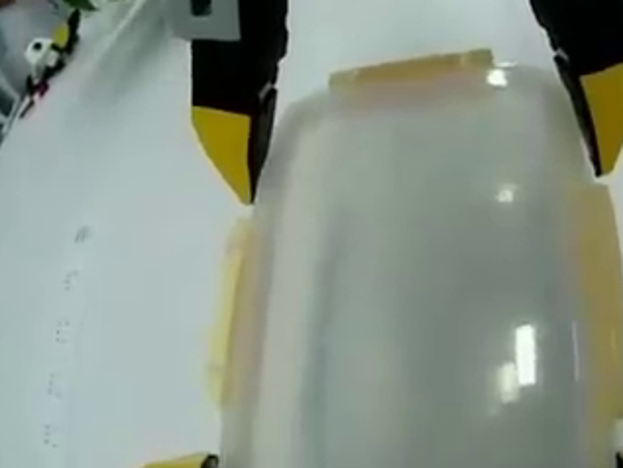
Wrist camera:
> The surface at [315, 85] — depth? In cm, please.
Close to 26.9 cm.
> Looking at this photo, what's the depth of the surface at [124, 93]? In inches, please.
About 16.5 in from the camera.
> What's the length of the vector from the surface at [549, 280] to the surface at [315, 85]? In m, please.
It comes to 0.197 m.
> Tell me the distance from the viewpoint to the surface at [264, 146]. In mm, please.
Looks like 143 mm.
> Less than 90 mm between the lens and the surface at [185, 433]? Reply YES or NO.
NO
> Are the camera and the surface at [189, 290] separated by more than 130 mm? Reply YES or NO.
YES
